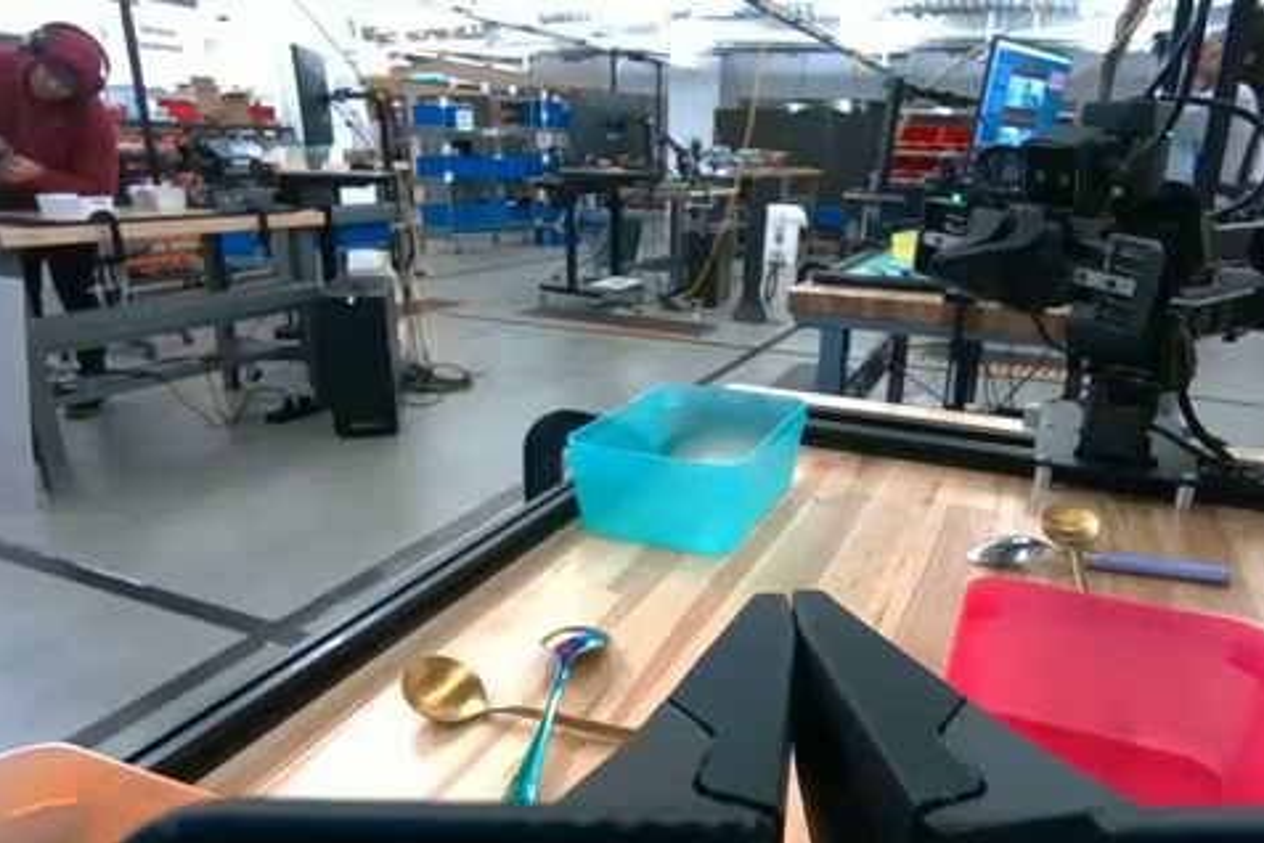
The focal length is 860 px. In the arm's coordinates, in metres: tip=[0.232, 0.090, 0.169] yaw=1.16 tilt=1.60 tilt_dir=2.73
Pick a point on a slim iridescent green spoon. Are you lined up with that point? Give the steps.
Slim iridescent green spoon: pixel (573, 640)
Where the gripper would land if it went straight down: below the picture
Error right in the picture ≈ -0.084 m
Error up in the picture ≈ 0.293 m
Picture right, in the arm's axes = (cos(yaw), sin(yaw)) = (cos(1.16), sin(1.16)) = (0.399, 0.917)
Picture up, in the arm's axes = (-sin(yaw), cos(yaw)) = (-0.917, 0.399)
Move = error right * picture right + error up * picture up = -0.084 * (0.399, 0.917) + 0.293 * (-0.917, 0.399) = (-0.302, 0.040) m
Goal = tip + move = (0.232, 0.090) + (-0.302, 0.040) = (-0.070, 0.130) m
Length of the move = sqrt((-0.302)^2 + 0.040^2) = 0.305 m
Lined up (within 0.02 m)? 0.305 >= 0.02, so no
